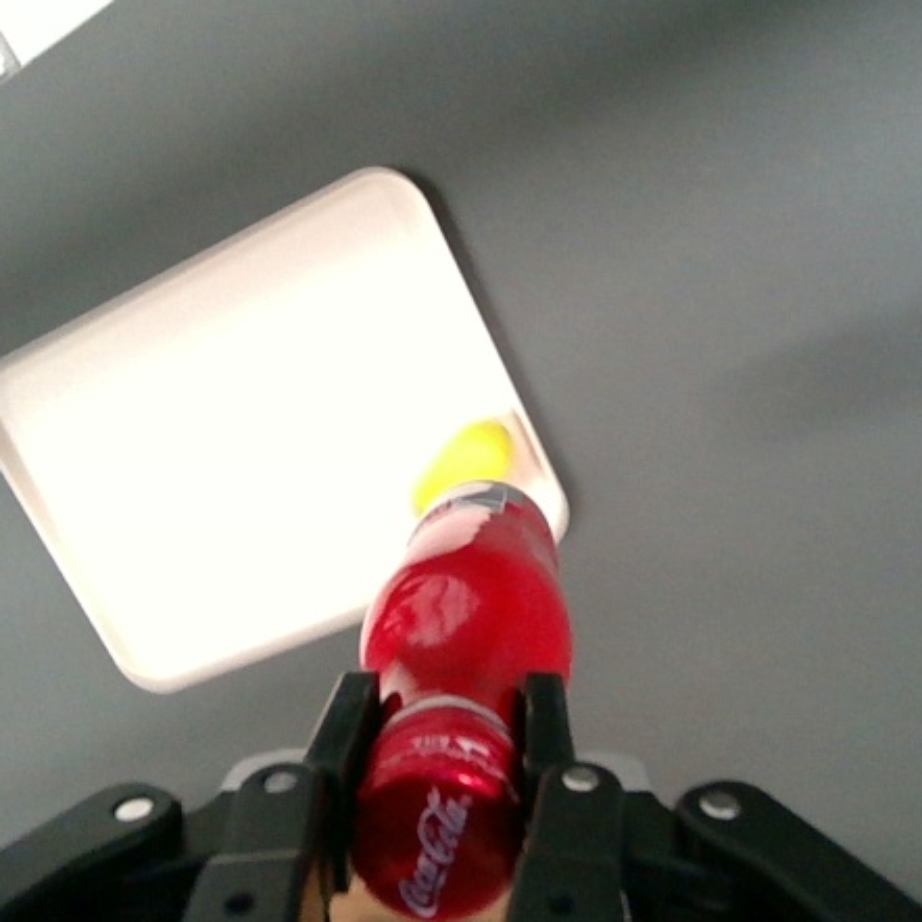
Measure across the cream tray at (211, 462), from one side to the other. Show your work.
Real size ≈ 26.6 cm
Edges: (179, 265), (349, 625)
Apparent size = √((349 - 179)² + (625 - 265)²) = 398 px
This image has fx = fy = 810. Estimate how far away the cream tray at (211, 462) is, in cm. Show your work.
Distance from the camera = focal length × real size / apparent size = 810 × 26.6 / 398 = 54.1 cm
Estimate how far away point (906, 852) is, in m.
0.55
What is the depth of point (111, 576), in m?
0.58
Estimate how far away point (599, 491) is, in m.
0.51
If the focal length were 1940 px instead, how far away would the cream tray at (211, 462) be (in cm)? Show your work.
Distance from the camera = focal length × real size / apparent size = 1940 × 26.6 / 398 = 129.7 cm
